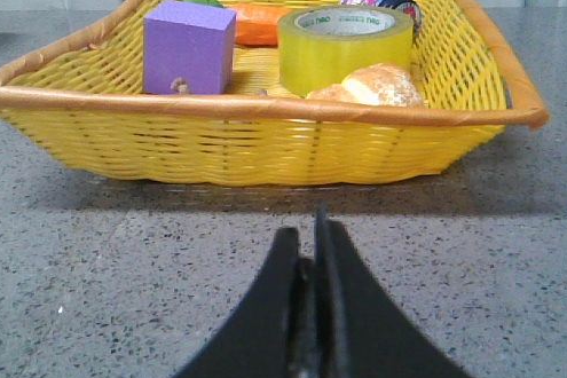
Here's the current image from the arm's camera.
Which of these two is farther away from the gripper's fingertips: the yellow basket near (247, 142) or the bread roll? -> the bread roll
To reach where the purple block near (189, 45) sits, must the yellow basket near (247, 142) move closer to the camera or farther from the camera? -> farther
Is the yellow basket near (247, 142) positioned nearer to the camera than the tape, or farther away from it? Answer with closer or farther. -> closer
Horizontally in the photo, is the path from the purple block near (189, 45) to the tape to the right or to the left? -> right
Toward the yellow basket near (247, 142), does the purple block near (189, 45) need to move up or down in the image? -> down
Which direction on screen, down or up, brings the tape to the yellow basket near (247, 142)? -> down
